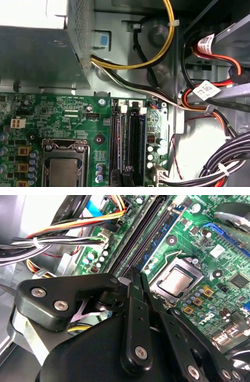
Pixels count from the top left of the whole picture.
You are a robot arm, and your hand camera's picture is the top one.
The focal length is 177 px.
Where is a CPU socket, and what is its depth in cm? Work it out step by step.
Position in the image: (64, 169)
Edges: (42, 169), (88, 169)
Size in pixels = 88 − 42 = 46 px
Real size ≈ 5.0 cm
Depth = focal length × real size ÷ size in pixels = 177 × 5.0 ÷ 46 = 19.2 cm
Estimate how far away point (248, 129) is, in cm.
16.2
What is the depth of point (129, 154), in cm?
19.2
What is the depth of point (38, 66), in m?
0.118
